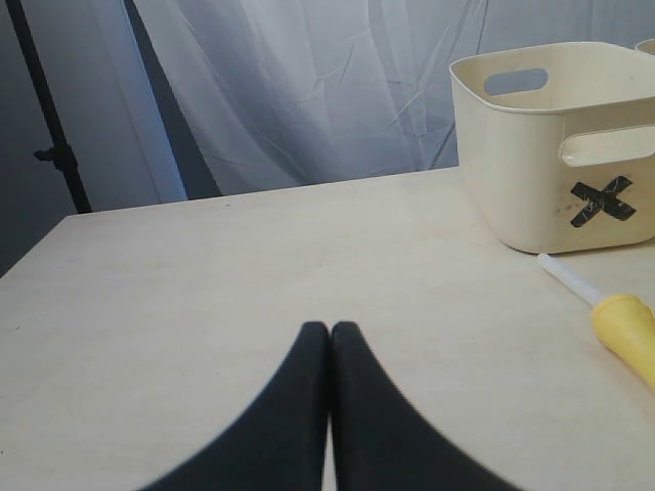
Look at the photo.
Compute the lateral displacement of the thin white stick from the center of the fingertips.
Right 0.198 m.

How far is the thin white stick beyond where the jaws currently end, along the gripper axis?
0.309 m.

